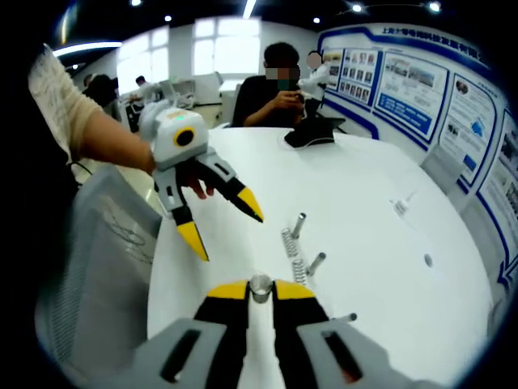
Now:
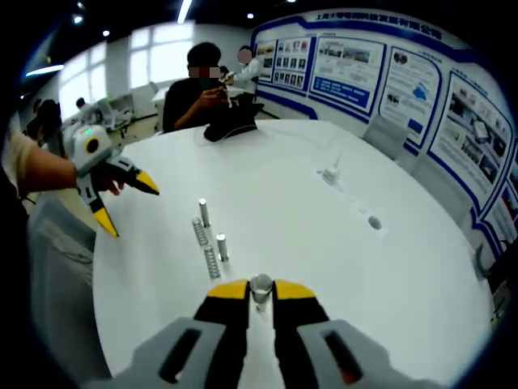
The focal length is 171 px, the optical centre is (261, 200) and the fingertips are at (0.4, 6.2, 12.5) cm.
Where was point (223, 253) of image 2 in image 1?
[312, 268]
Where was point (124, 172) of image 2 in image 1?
[220, 180]
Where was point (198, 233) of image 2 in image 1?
[287, 244]
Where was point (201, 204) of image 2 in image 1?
[301, 218]
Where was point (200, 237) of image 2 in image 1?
[289, 247]
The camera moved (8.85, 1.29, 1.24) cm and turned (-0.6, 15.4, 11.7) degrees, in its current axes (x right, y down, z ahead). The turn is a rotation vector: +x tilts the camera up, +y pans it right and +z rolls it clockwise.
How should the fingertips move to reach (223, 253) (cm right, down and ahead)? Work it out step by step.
Same point in image 1: (312, 268)
Lens distortion: too large to triangulate
Depth by eye ≈ 23.4 cm
Right of the camera ≈ -5.5 cm
Down from the camera ≈ 7.6 cm
From the fingertips = (right, down, depth) - fingertips = (-5.5, 7.6, 23.4) - (0.4, 6.2, 12.5) = (-5.9, 1.4, 10.9) cm
Between the fingers? no
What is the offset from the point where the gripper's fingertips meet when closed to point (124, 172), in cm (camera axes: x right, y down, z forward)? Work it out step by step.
Same point in image 1: (220, 180)
Lens distortion: too large to triangulate
Depth by eye ≈ 20.3 cm
Right of the camera ≈ -21.8 cm
Down from the camera ≈ -4.5 cm
From the fingertips = (right, down, depth) - fingertips = (-21.8, -4.5, 20.3) - (0.4, 6.2, 12.5) = (-22.2, -10.7, 7.8) cm
Between the fingers? no
